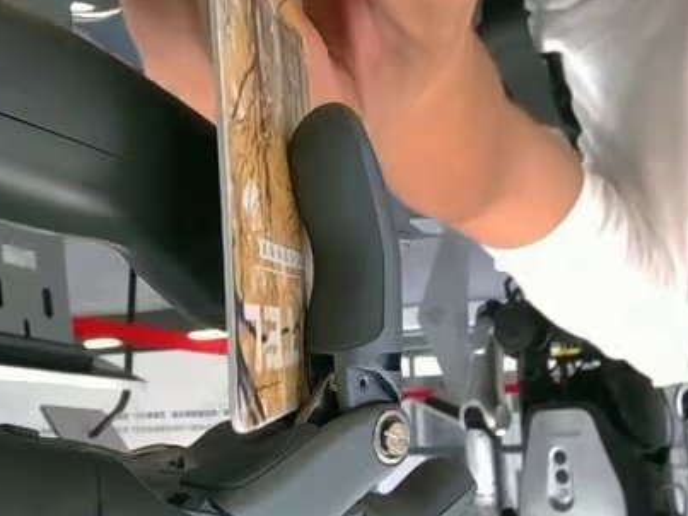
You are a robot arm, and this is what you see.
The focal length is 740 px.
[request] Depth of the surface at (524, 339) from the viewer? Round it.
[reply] about 165 cm
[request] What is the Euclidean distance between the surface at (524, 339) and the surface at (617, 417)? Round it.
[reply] about 26 cm
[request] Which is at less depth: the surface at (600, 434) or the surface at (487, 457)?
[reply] the surface at (600, 434)
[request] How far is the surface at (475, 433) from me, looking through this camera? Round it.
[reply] about 176 cm
